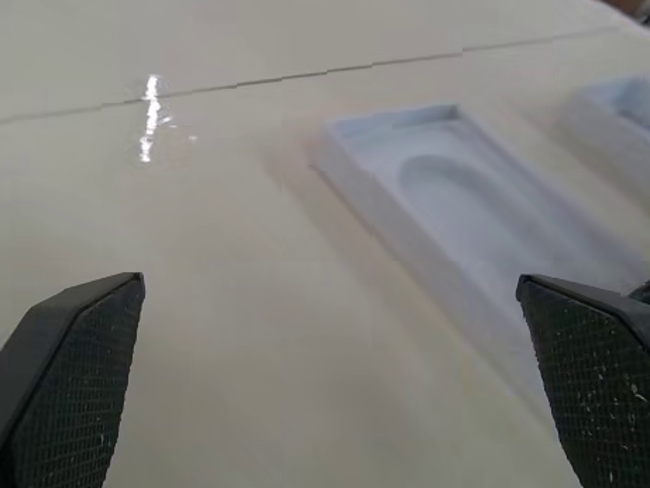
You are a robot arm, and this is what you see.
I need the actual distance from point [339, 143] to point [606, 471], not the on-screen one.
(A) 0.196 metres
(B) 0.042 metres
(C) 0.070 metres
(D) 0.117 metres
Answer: A
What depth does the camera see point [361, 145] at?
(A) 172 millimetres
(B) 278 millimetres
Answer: B
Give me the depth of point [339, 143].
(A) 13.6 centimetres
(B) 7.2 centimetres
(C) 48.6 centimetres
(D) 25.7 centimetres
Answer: D
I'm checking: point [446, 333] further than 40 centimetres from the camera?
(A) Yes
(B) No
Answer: B
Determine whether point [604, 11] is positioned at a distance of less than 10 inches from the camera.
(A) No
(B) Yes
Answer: A
